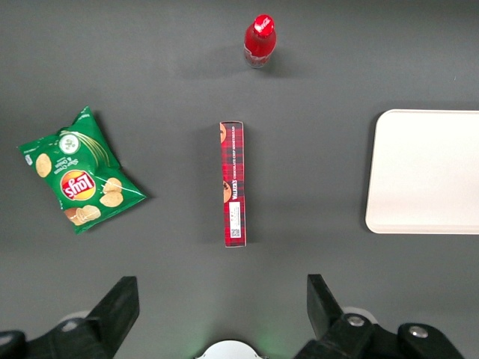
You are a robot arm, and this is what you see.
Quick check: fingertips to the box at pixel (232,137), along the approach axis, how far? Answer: 348 millimeters
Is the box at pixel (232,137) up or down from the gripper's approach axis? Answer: up
